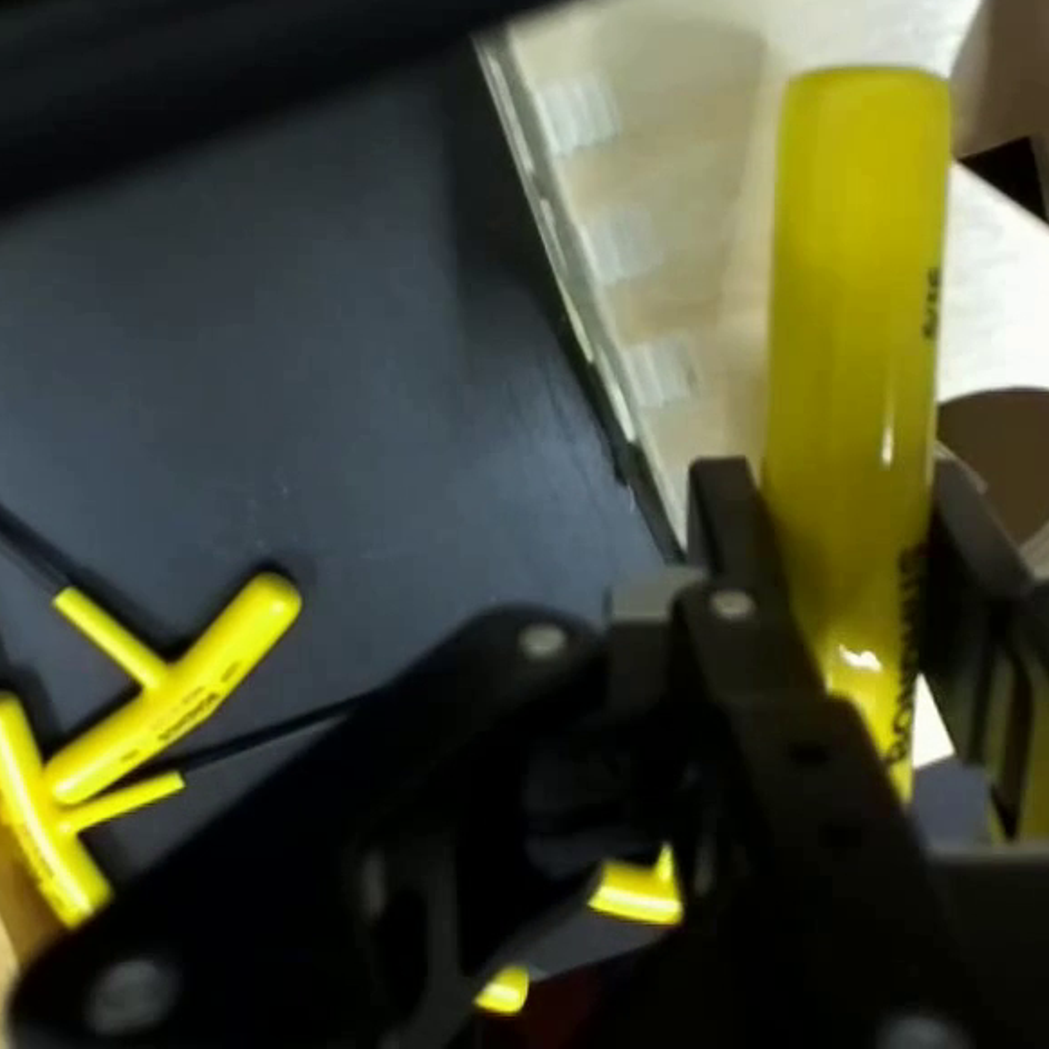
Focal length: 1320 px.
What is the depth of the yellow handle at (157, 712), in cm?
33.3
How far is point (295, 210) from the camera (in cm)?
30.3
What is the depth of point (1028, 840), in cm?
12.3
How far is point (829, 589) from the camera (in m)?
0.147
